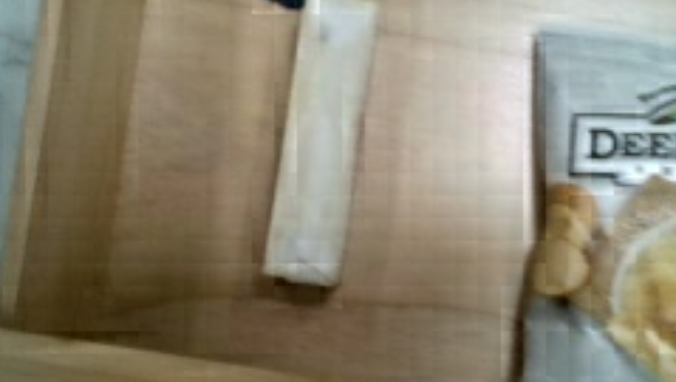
Please report the distance between the lens and pixel (445, 196). Reply in plain English.
Roughly 37.8 centimetres from the viewpoint.
Straight-line distance, pixel (654, 66) to pixel (445, 196)? Reply in plain English.
~10.0 centimetres
Pixel (66, 114) or pixel (156, 142), farther from camera? Reply in plain English.
Looks like pixel (156, 142).
Find the distance between pixel (654, 66) and the camera. Reply in plain English.
It's 35.7 centimetres away.
Is distance camera to pixel (18, 264) smaller than 60 centimetres? (yes/no)
yes
